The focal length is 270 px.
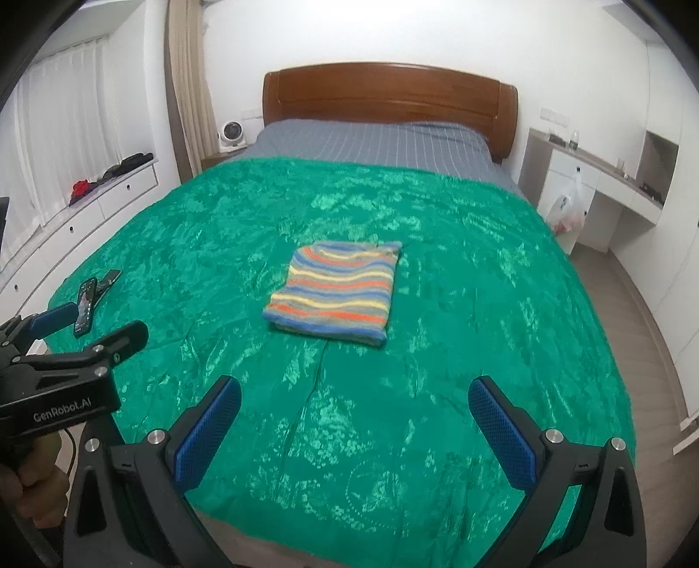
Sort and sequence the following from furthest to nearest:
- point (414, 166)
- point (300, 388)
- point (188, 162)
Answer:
point (188, 162), point (414, 166), point (300, 388)

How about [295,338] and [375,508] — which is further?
[295,338]

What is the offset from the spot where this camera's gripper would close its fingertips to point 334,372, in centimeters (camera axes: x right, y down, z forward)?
(-2.6, 6.8, 24.2)

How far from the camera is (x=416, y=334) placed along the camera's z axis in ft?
1.38

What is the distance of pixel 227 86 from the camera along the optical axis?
1603 millimetres

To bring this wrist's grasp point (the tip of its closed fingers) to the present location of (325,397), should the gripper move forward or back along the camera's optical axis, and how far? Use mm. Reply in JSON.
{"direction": "forward", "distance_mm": 211}

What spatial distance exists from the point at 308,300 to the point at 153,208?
2.903ft

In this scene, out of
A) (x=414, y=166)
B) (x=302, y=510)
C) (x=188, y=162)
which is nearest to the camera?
(x=302, y=510)

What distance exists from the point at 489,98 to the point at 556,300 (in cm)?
161.4

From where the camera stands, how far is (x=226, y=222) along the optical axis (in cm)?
68.6

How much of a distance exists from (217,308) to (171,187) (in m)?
2.16

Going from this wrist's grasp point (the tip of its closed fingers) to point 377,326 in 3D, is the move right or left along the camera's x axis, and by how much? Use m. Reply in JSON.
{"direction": "right", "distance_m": 0.038}

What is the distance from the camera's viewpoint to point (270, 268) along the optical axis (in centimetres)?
53.5

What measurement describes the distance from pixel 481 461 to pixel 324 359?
0.26 metres

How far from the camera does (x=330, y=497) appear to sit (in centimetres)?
24.6

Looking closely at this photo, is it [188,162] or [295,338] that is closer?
[295,338]

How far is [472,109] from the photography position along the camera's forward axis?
52.01 inches

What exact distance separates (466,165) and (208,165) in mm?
1938

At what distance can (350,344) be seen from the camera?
1.327 feet

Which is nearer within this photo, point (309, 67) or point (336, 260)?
point (336, 260)

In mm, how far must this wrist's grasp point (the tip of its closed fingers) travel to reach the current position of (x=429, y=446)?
238

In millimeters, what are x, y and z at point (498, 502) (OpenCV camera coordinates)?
(178, 249, 220)

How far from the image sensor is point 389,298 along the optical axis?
458 mm

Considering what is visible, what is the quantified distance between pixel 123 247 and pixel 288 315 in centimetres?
68.1

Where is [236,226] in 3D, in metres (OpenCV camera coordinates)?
(-0.314, -0.196, 0.667)

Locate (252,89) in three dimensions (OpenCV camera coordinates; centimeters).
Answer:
(-81.7, -171.2, 160.4)

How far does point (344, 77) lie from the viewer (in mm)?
1389
